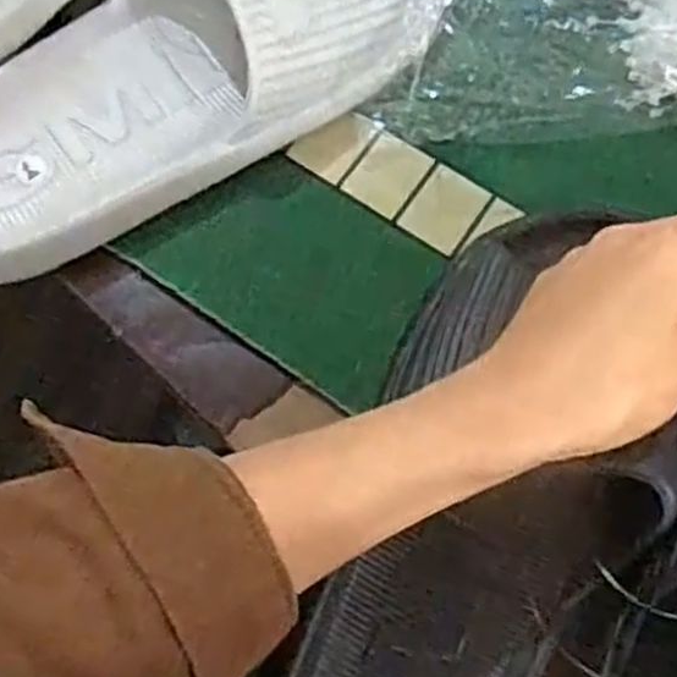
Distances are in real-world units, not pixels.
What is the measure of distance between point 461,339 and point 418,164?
0.348ft

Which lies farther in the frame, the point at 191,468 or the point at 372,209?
the point at 372,209

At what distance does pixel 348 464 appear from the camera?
0.28 m

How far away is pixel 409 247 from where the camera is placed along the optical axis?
40.7 cm

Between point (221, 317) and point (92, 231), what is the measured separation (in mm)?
67

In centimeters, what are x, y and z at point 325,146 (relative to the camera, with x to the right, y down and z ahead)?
(-0.7, -9.0, 41.9)

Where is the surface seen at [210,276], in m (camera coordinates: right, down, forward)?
(-0.056, -0.028, 0.395)

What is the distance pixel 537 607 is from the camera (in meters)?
0.33

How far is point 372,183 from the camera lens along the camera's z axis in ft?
1.37

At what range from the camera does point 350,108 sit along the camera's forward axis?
1.362 feet

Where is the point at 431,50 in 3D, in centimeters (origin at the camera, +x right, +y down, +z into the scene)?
(4.2, -13.2, 40.9)

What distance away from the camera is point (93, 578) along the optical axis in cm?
25.2

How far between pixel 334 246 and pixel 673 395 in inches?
6.48

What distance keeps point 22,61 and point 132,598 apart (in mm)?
263

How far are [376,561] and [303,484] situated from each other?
0.246ft

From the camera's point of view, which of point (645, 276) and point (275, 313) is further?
point (275, 313)

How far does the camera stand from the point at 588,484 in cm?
33.8

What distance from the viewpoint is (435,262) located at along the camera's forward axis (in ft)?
1.32

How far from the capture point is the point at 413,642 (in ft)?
1.09

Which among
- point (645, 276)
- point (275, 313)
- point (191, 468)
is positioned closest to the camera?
point (191, 468)

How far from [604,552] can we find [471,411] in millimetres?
90

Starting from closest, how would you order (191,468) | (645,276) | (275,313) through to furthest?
1. (191,468)
2. (645,276)
3. (275,313)

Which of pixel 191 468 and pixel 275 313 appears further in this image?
pixel 275 313
